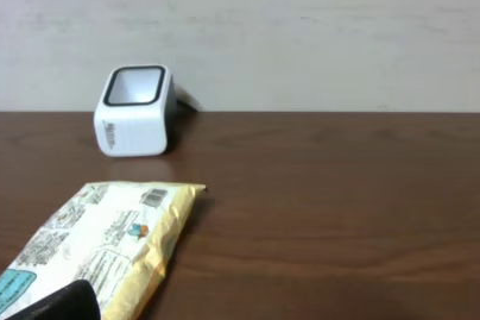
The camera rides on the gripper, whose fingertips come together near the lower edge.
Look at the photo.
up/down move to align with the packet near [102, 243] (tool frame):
down 10.4 centimetres
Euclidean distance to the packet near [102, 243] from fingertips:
25.2 centimetres
